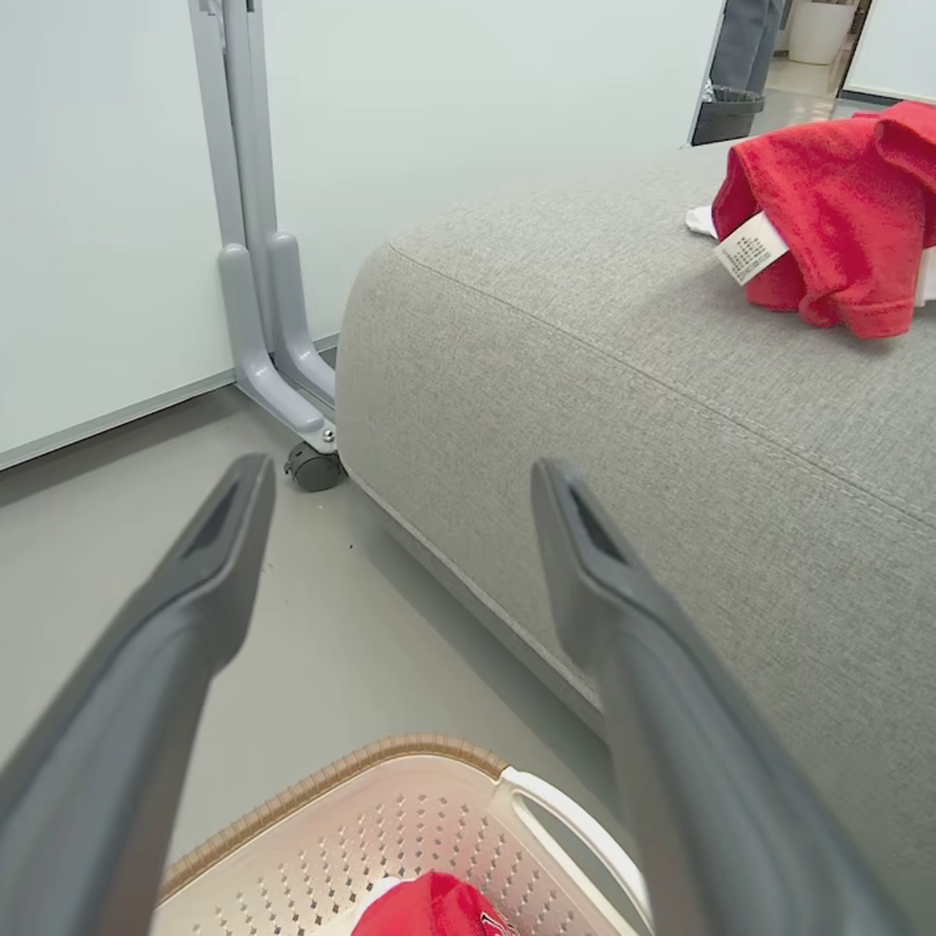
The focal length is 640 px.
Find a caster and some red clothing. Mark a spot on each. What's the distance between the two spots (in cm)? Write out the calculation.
Caster: at (315, 471), depth ≈ 74.9 cm
Red clothing: at (871, 185), depth ≈ 30.1 cm
Gap across the image ≈ 35.1 cm
Depth gap = 74.9 − 30.1 = 44.8 cm
Total distance = √(gap across the image² + depth gap²) = √(35.1² + 44.8²) = 56.9 cm
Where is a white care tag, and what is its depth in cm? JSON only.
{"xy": [754, 244], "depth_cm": 33.0}
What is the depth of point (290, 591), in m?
0.64
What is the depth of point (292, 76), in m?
0.70
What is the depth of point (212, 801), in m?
0.48
